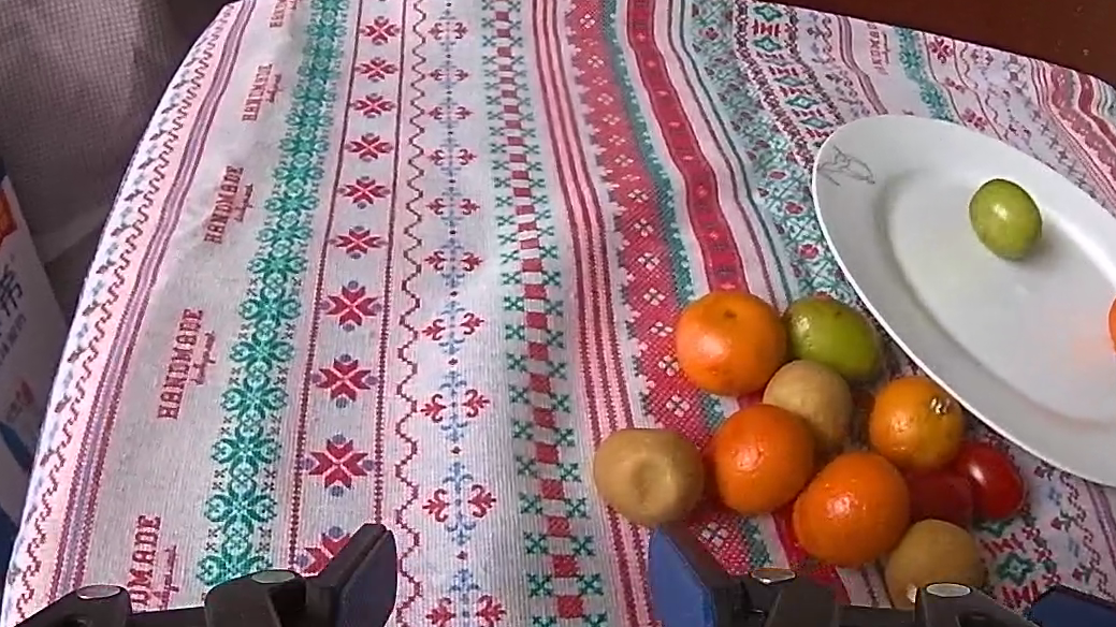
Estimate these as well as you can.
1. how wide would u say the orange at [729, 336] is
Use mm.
33mm
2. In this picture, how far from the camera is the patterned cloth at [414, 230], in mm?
272mm
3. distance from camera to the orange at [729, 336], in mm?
226mm
